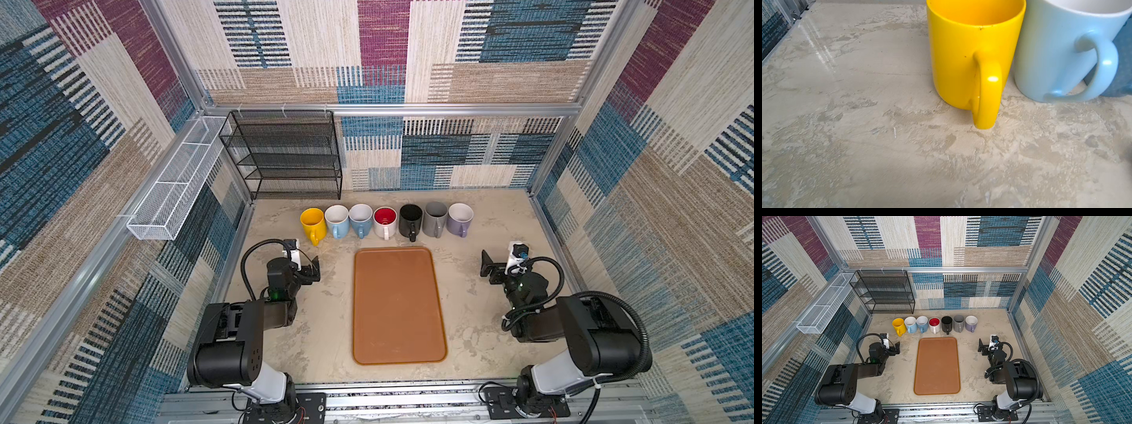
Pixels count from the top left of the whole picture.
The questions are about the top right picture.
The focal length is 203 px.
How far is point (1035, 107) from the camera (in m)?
0.22
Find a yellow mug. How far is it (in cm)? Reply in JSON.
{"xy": [971, 41], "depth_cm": 14.5}
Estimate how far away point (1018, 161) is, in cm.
18.6
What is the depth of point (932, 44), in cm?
17.1
